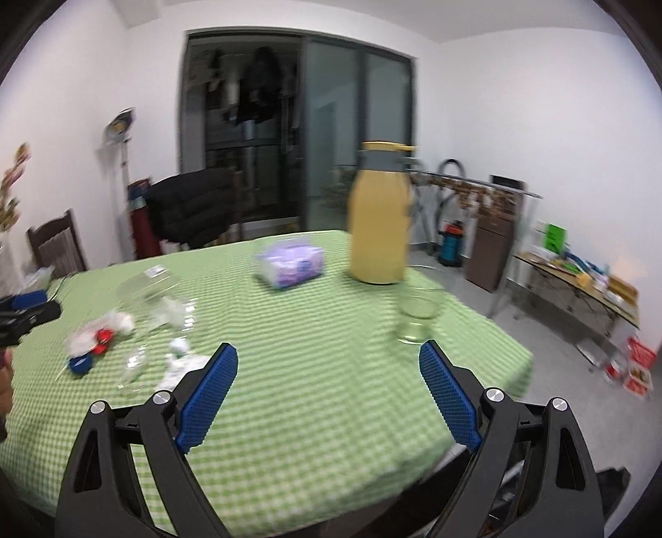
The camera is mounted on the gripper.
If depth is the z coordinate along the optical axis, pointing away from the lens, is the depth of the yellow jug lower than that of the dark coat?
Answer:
Yes
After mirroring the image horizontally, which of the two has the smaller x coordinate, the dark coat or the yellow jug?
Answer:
The yellow jug
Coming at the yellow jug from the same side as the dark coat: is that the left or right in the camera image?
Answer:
Left
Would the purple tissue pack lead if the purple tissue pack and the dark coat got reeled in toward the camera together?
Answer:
Yes
